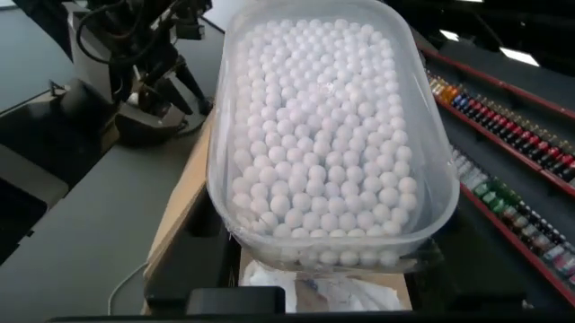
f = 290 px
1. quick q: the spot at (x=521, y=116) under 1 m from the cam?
no
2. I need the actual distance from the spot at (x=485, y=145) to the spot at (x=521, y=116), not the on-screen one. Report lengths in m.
0.30 m
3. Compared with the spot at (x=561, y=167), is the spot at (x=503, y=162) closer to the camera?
no
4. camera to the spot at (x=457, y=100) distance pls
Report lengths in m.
2.57 m
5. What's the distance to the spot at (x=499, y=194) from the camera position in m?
1.95 m
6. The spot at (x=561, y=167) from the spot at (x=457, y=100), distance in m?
1.02 m
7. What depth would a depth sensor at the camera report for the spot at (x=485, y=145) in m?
2.19 m
